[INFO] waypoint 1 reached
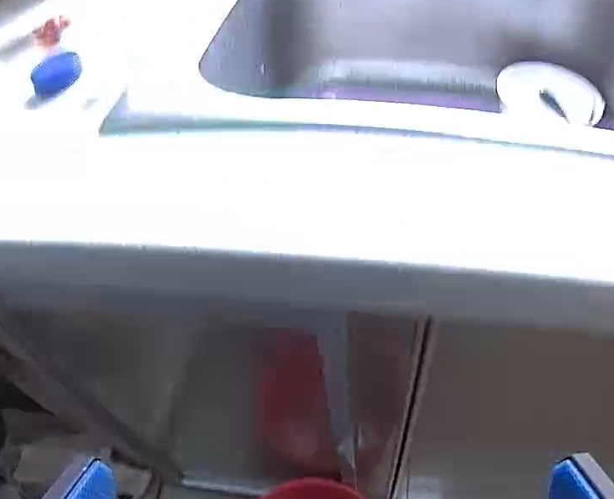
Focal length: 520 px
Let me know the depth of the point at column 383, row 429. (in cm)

About 48.3 centimetres.

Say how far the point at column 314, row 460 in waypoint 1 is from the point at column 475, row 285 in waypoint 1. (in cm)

About 46.6 centimetres.

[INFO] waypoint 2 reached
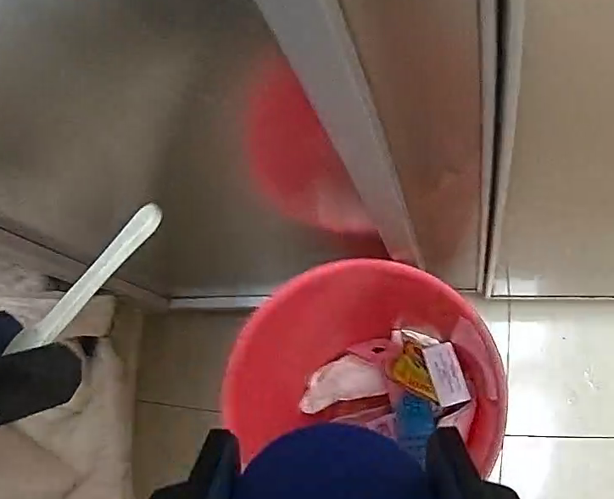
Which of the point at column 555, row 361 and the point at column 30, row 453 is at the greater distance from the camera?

The point at column 555, row 361.

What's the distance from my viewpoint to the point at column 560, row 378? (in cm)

About 52.3 centimetres.

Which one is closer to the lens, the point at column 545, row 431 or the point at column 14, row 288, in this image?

The point at column 14, row 288.

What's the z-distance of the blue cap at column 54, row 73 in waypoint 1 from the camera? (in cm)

About 33.8 centimetres.

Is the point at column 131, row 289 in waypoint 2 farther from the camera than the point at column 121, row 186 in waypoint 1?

Yes.

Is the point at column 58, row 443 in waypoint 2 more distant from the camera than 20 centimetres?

Yes.

